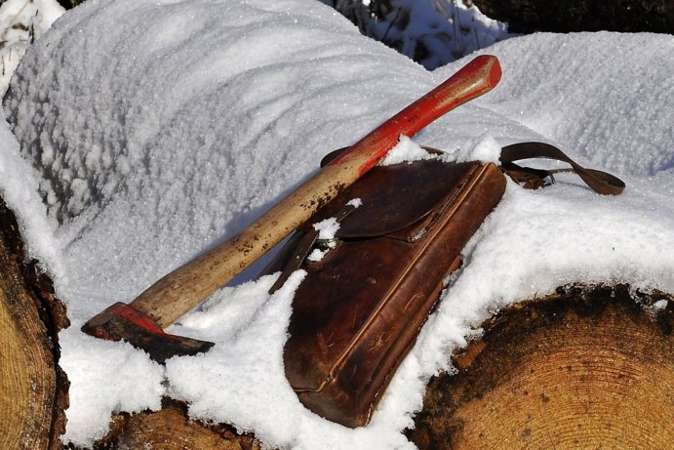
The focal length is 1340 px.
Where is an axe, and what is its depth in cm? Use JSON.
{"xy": [275, 225], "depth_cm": 181.1}
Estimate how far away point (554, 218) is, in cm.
169.4
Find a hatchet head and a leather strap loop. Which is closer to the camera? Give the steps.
Hatchet head: at (141, 333), depth ≈ 161.6 cm
Leather strap loop: at (557, 154), depth ≈ 185.8 cm
Compare the depths: 161.6 < 185.8
Closer: hatchet head
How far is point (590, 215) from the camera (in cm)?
169.7
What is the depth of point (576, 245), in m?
1.652
